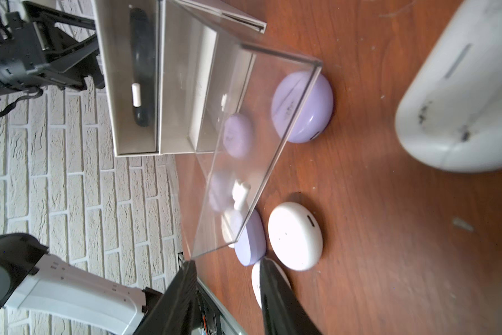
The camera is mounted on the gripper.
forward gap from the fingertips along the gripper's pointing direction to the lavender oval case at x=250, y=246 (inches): 2.8
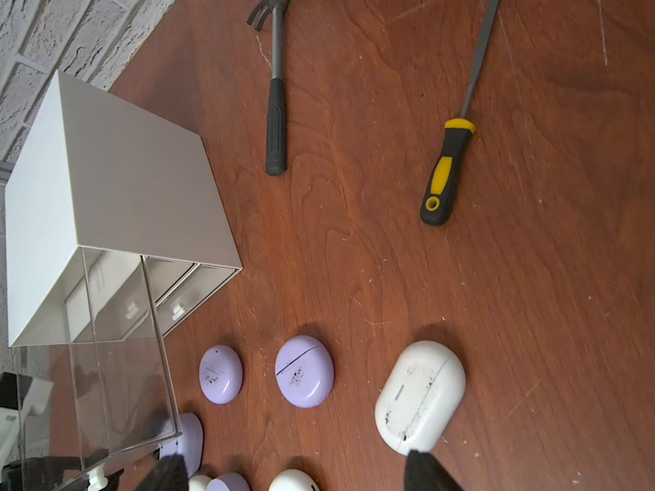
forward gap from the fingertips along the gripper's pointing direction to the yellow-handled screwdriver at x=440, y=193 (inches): 6.0
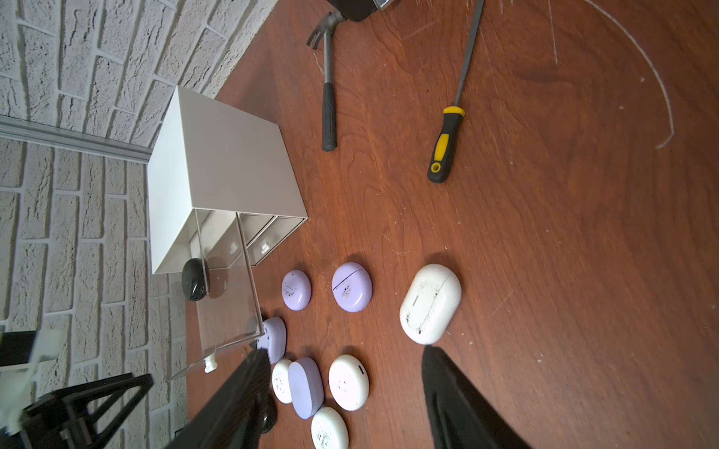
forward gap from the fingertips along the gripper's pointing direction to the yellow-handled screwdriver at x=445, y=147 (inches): 6.2
